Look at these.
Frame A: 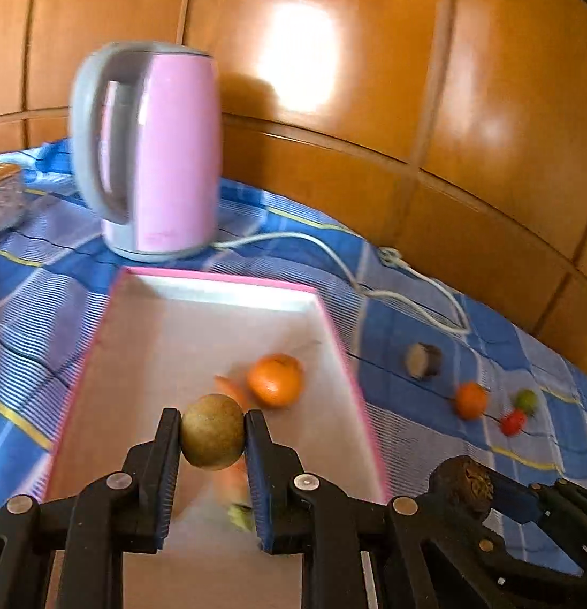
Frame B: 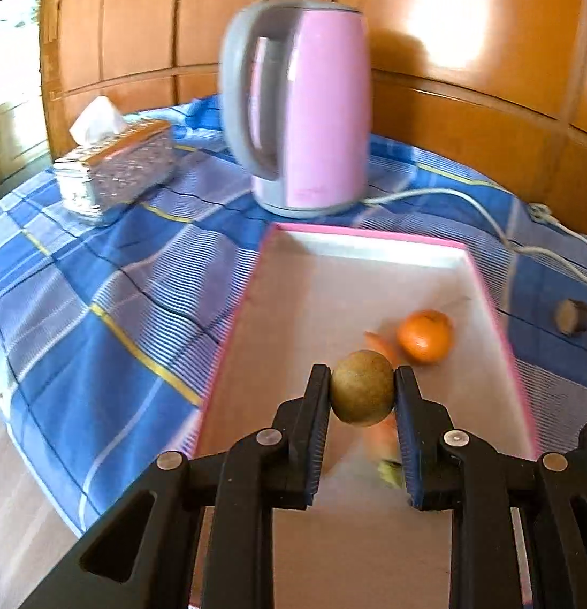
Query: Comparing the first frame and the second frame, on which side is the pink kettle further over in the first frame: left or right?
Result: left
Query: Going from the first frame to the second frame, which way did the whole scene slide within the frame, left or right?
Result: right
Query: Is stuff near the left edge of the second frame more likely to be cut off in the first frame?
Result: yes
